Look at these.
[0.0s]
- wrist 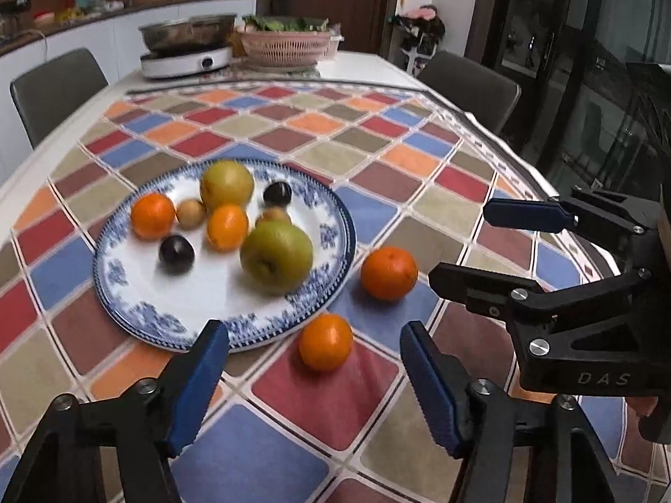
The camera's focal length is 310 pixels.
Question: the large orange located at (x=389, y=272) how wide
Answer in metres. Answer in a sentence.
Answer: To fit around the large orange located at (x=389, y=272), the fingers should spread 0.039m.

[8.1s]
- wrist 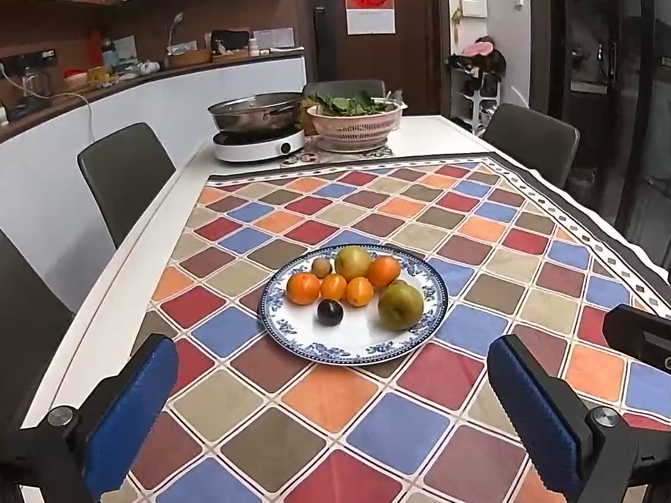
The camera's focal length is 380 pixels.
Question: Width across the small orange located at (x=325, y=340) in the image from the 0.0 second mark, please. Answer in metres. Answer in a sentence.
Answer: The true width of the small orange located at (x=325, y=340) in the image from the 0.0 second mark is 0.035m.

